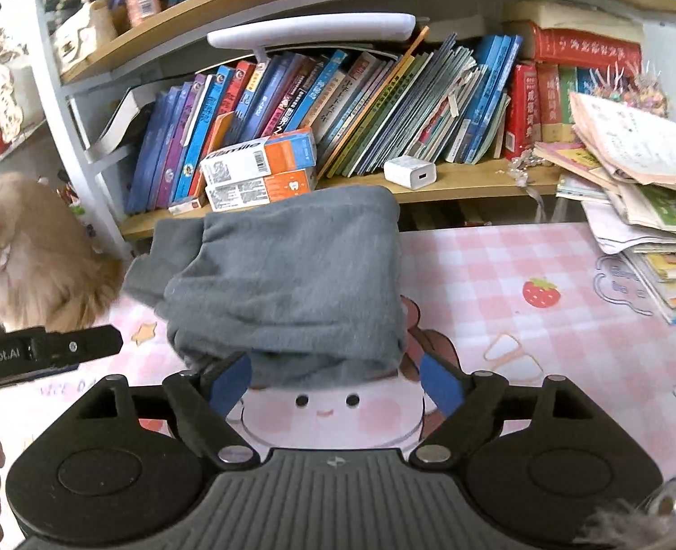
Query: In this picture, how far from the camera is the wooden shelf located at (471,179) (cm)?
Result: I'd say 38.9 cm.
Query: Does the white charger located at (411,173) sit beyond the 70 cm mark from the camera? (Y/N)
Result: N
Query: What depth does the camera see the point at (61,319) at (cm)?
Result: The depth is 34.2 cm.
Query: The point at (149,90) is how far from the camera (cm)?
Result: Approximately 39.4 cm.
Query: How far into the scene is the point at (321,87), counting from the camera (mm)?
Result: Estimated at 381 mm.
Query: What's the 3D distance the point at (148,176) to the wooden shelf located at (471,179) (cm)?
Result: approx 49.9 cm
